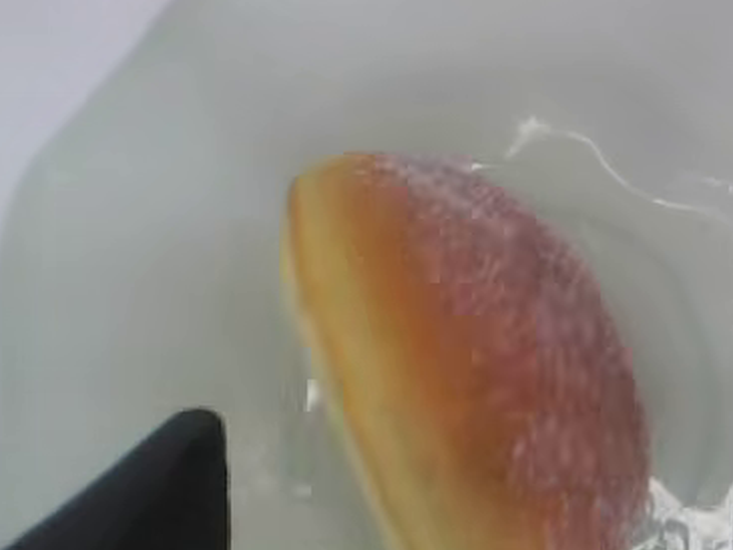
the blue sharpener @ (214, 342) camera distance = No blue sharpener in this image
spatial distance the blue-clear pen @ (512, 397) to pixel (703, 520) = No blue-clear pen visible
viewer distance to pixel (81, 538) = 0.092 m
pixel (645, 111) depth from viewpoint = 0.227 m
